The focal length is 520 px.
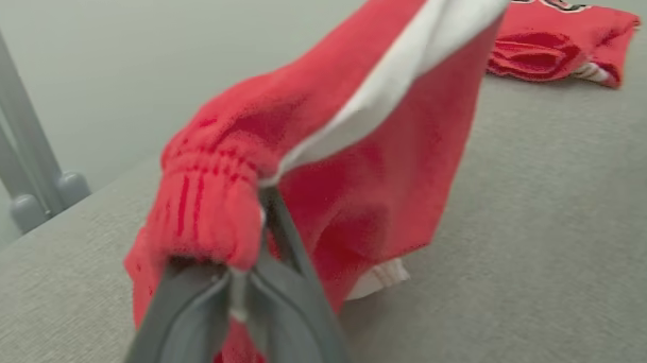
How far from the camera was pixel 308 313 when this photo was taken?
0.07 m

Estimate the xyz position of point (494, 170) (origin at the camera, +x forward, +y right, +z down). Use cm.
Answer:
(41.1, 12.3, -0.9)

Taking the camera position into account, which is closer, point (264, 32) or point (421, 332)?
point (421, 332)

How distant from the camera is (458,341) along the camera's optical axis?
296 millimetres

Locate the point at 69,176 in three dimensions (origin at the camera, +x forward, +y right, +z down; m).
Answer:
(0.702, -0.367, -0.007)

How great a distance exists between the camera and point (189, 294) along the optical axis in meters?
0.07

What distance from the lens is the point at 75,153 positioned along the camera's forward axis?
2.297ft

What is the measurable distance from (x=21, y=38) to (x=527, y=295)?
1.989 feet

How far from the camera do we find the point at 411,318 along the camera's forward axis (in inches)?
12.09

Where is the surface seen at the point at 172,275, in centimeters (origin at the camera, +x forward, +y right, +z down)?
(7.6, -2.3, 1.4)

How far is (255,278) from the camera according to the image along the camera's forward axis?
0.252 feet

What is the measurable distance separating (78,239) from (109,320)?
0.344 ft

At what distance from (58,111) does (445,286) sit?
0.57 m

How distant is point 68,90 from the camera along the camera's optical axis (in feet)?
2.15

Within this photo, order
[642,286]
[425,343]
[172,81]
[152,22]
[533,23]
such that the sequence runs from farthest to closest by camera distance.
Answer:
[172,81] → [152,22] → [533,23] → [642,286] → [425,343]

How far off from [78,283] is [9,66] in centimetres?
39.6

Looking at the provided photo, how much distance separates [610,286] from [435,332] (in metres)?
0.11

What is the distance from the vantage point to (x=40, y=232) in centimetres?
40.5

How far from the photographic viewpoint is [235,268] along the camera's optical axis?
0.253ft

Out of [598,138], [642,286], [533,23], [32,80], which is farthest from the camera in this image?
[32,80]

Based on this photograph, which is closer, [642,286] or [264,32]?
[642,286]

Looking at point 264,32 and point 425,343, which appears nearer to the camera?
point 425,343

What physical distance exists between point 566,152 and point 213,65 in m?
0.58
